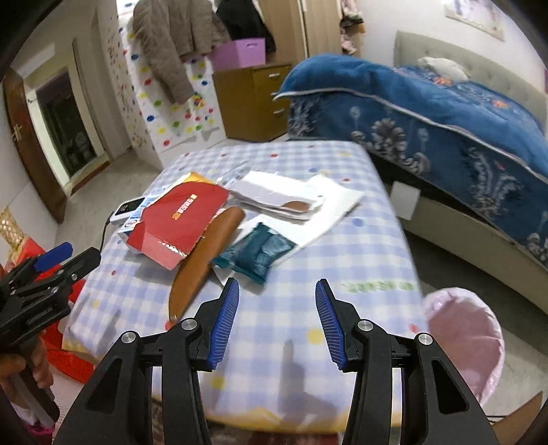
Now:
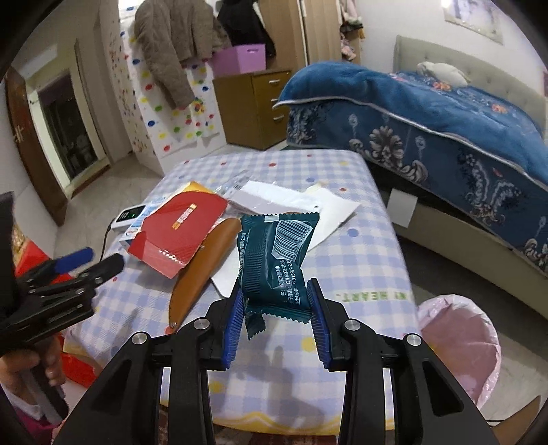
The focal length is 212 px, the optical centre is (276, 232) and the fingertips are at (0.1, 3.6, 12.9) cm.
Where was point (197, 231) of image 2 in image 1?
[198, 222]
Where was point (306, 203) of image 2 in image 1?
[309, 192]
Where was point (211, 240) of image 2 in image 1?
[212, 230]
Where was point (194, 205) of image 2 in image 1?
[194, 195]
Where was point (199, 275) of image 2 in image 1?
[201, 266]
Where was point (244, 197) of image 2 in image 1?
[245, 187]
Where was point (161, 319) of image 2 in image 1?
[161, 312]
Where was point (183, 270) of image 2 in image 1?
[184, 262]
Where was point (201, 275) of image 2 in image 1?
[203, 266]
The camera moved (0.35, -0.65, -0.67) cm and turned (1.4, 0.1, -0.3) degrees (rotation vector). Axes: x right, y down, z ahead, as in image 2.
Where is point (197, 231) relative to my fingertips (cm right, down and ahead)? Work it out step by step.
Same point in image 1: (198, 222)
Lens distortion: small
Corrected for the turn = (198, 222) rotated by (-1.4, -0.1, 0.3) degrees = (198, 227)
Shift in y = 227 - 231 = -4 px, too small to triangulate
Depth ≈ 25.4 cm
Right of the camera ≈ -10.0 cm
Down from the camera ≈ -0.1 cm
Offset = (right, down, depth) - fingertips = (-10.0, -0.1, 25.4) - (0.1, 3.6, 12.9) = (-10.1, -3.7, 12.5) cm
Between the fingers? no
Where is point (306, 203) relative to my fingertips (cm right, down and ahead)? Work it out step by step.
Same point in image 1: (309, 192)
Lens distortion: small
Corrected for the turn = (309, 192) rotated by (-1.4, -0.1, 0.3) degrees = (309, 198)
Shift in y = 198 - 203 = -5 px, too small to triangulate
Depth ≈ 28.7 cm
Right of the camera ≈ 4.1 cm
Down from the camera ≈ -4.1 cm
Offset = (right, down, depth) - fingertips = (4.1, -4.1, 28.7) - (0.1, 3.6, 12.9) = (4.0, -7.7, 15.8) cm
Between the fingers? no
